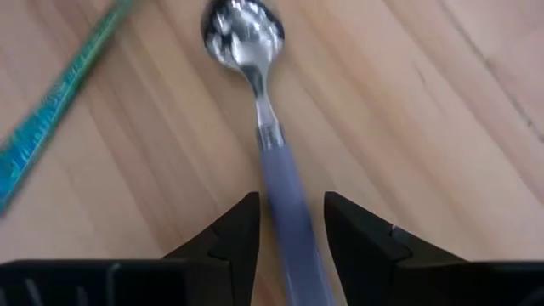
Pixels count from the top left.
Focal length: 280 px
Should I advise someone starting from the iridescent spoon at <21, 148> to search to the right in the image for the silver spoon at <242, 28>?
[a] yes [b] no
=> [a] yes
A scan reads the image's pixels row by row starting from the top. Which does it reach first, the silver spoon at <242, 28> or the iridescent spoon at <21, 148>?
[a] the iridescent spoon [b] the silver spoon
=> [b] the silver spoon
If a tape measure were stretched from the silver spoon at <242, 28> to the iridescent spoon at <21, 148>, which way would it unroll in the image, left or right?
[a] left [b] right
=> [a] left
